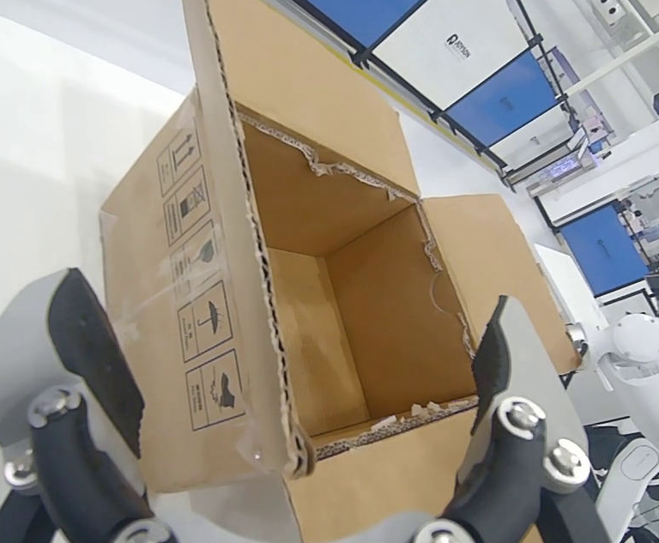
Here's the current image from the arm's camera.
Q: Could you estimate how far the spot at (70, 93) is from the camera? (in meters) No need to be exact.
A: 0.4m
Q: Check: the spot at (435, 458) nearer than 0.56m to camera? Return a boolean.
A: true
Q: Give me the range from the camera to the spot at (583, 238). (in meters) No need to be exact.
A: 6.3m
